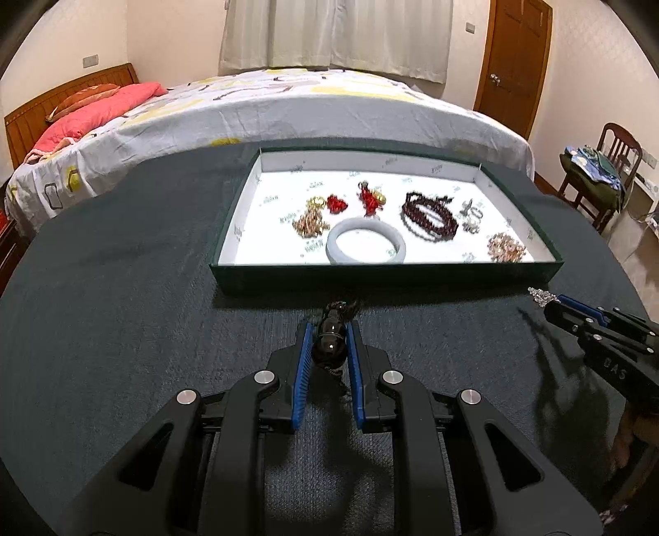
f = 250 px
1. Is the pearl brooch at column 505, row 248 more remote from the camera than the green tray at column 387, row 274? Return a boolean.
true
2. Is the spot at pixel column 244, row 110 more remote from the camera than the dark cloth at column 124, row 309? Return a boolean.
true
3. Is the bed at column 288, row 107 more remote from the camera than the spot at pixel column 342, row 442? Return a boolean.
true
4. Is the spot at pixel column 220, row 263 more remote from the camera than the spot at pixel column 510, row 166? Return a boolean.
false
5. Is the spot at pixel column 421, row 252 more remote from the camera than the spot at pixel column 307, row 186? Return a boolean.
false
6. Length of the straight line joining the green tray at column 387, row 274 and the dark cloth at column 124, row 309? I need it in cm. Roughly is fine. Reply in plain English.
They're about 22 centimeters apart.
7. The spot at pixel column 432, row 366: less than 30 centimeters from camera? Return a boolean.
true
